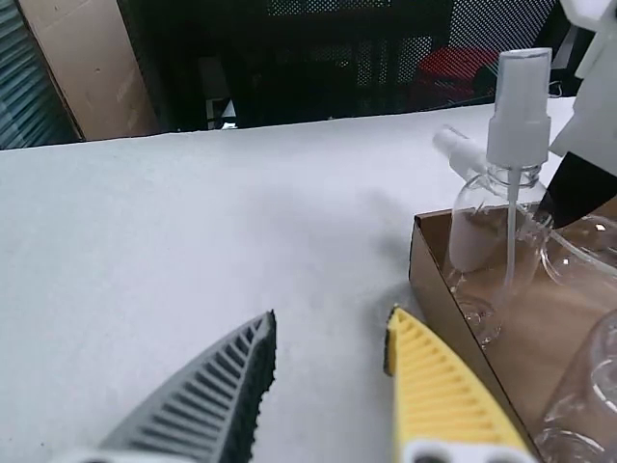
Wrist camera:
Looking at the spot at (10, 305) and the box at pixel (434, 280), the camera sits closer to the box at pixel (434, 280).
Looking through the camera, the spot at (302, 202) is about 36.7 centimeters away.
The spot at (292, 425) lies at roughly 21.9 centimeters from the camera.
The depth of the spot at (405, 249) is 31.1 centimeters.
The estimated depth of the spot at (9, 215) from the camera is 38.5 centimeters.
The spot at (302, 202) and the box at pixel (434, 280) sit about 16.1 centimeters from each other.
